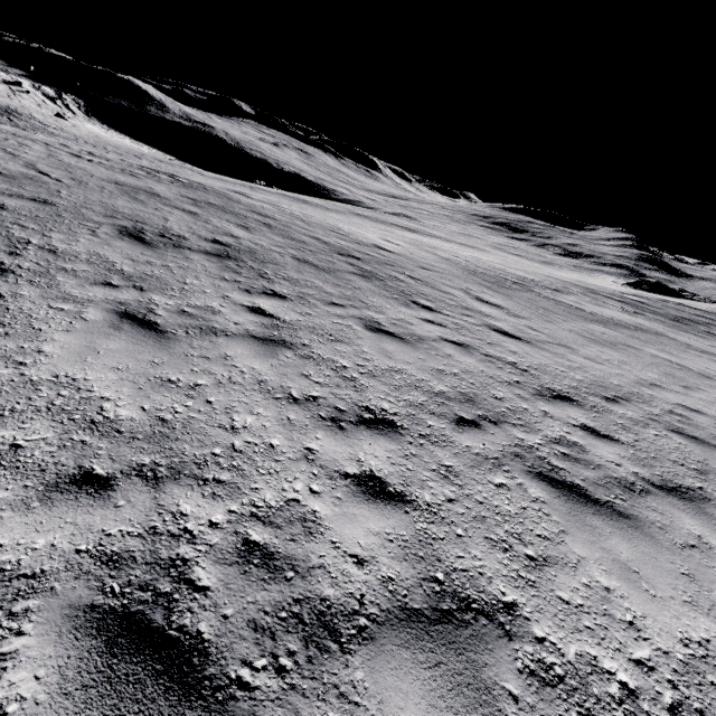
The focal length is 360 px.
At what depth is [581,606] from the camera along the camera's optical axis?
276 centimetres

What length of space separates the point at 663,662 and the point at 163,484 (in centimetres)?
386

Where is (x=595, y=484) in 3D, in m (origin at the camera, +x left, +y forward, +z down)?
(-2.84, 4.28, 1.52)

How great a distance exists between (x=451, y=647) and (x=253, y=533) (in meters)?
1.51

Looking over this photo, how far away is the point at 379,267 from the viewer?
12125mm

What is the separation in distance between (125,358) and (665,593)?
574 centimetres

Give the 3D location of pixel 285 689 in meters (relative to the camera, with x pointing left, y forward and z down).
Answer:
(0.38, 1.89, 1.75)

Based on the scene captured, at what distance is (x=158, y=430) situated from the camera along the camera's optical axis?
3.26 metres

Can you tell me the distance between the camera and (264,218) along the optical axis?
541 inches

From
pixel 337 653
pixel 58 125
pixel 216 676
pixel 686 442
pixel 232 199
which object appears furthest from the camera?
pixel 58 125

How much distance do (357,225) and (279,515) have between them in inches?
848

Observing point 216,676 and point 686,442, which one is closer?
point 216,676

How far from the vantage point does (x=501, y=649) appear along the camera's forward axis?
7.70ft

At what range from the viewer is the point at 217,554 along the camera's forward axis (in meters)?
2.42

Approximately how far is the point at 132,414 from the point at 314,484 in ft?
6.02

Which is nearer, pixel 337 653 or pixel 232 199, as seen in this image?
pixel 337 653

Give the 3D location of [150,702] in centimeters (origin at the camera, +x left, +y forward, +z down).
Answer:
(100, 172, 165)

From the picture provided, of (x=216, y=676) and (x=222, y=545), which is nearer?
(x=216, y=676)

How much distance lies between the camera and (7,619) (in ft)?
6.07

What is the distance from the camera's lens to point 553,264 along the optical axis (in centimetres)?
7300

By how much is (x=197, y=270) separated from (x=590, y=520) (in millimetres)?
7505

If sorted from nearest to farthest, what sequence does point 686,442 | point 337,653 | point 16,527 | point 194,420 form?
point 337,653
point 16,527
point 194,420
point 686,442

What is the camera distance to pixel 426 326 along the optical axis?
819 cm
